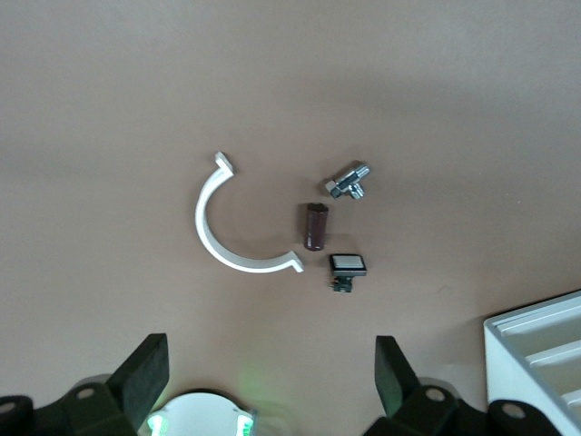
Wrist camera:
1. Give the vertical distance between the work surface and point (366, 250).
0 millimeters.
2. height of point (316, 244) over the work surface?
24 millimeters.
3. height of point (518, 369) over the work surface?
106 millimeters.
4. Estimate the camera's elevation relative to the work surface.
434 millimeters.
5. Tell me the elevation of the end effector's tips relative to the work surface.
317 millimeters.
